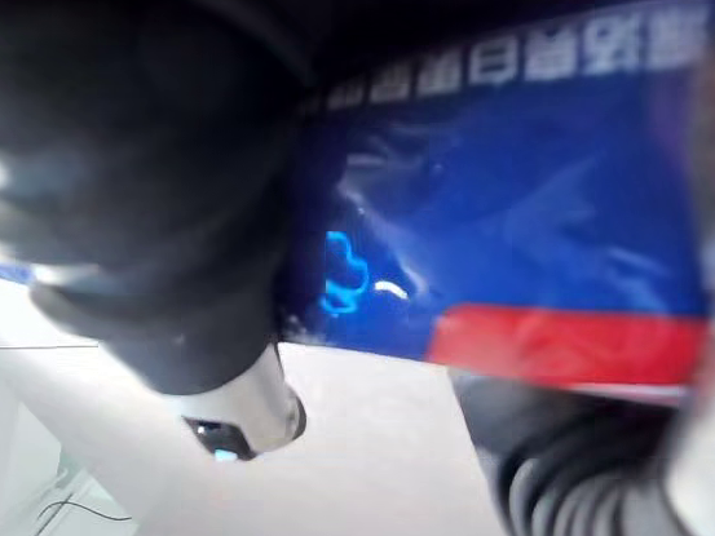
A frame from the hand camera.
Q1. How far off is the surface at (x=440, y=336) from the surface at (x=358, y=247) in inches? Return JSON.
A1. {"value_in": 0.9}

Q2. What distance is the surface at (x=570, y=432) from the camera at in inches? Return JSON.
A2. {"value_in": 3.4}

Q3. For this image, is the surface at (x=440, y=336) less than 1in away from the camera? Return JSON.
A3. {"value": false}

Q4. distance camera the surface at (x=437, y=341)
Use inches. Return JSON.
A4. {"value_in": 2.8}

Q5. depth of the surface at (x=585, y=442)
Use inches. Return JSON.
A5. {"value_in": 3.3}

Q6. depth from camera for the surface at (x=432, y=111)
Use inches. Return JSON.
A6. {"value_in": 2.5}

